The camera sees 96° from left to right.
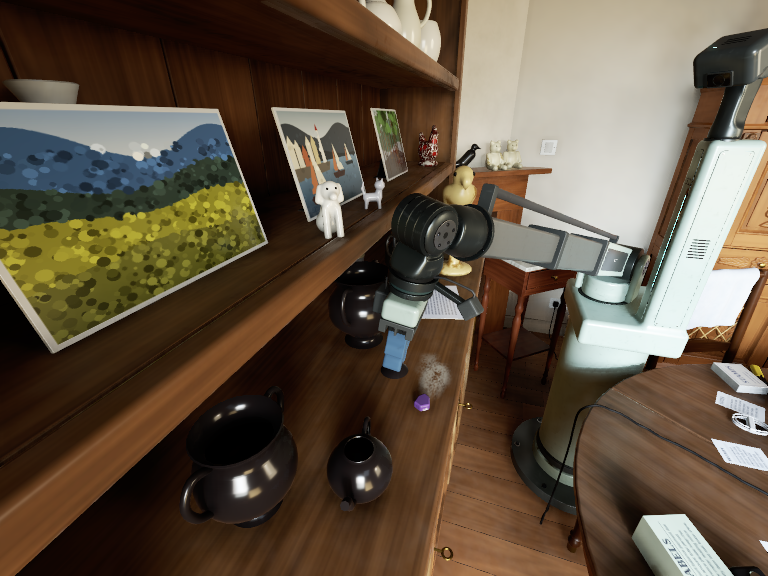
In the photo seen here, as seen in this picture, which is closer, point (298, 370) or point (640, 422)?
point (298, 370)

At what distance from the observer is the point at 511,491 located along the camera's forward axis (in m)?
1.477

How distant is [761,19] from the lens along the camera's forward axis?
1600 mm

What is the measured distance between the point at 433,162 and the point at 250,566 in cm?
122.3

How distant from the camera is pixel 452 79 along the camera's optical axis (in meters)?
1.127

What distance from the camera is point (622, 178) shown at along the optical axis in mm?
2024

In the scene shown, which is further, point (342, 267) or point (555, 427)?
point (555, 427)

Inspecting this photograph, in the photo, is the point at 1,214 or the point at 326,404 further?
the point at 326,404

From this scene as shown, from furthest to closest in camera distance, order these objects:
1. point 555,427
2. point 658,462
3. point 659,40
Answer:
point 659,40
point 555,427
point 658,462

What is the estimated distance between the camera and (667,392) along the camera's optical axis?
40.30 inches

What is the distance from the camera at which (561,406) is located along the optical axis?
137.4cm

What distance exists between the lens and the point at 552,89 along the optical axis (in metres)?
1.951

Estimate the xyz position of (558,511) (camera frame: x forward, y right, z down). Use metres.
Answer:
(1.400, 0.707, 0.906)

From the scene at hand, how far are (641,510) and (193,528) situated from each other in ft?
2.754

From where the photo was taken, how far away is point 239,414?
45.8 cm

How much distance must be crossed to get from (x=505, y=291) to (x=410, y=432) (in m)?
2.026

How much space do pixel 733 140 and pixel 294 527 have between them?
1.182m

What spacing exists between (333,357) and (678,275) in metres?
0.951

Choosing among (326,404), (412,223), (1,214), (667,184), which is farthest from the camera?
(667,184)

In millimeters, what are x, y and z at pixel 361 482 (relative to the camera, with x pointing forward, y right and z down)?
(441, -29, 248)

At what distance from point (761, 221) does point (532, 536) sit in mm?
1669

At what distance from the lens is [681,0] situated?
5.426ft

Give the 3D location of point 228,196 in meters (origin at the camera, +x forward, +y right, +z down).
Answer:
(0.430, -0.193, -0.114)
